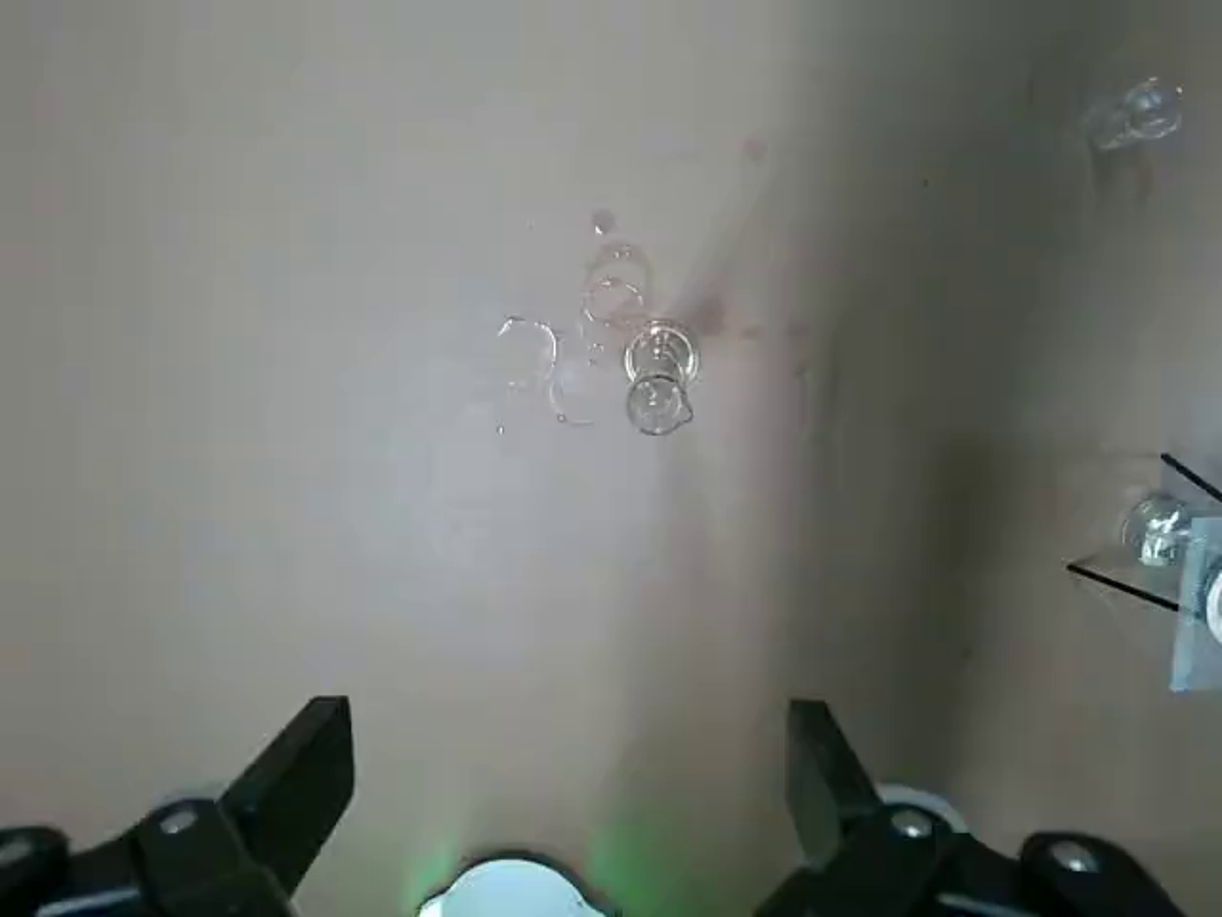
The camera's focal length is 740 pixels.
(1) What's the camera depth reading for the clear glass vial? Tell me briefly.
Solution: It's roughly 0.593 m from the lens.
